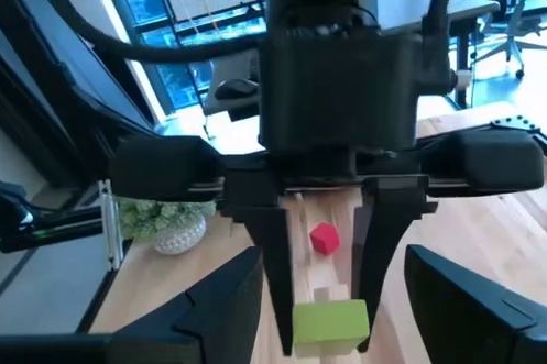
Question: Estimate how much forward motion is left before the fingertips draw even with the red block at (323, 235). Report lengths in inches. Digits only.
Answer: 14.4

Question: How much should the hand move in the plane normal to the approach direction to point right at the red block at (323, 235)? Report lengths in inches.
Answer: 0.6 right, then 6.8 down

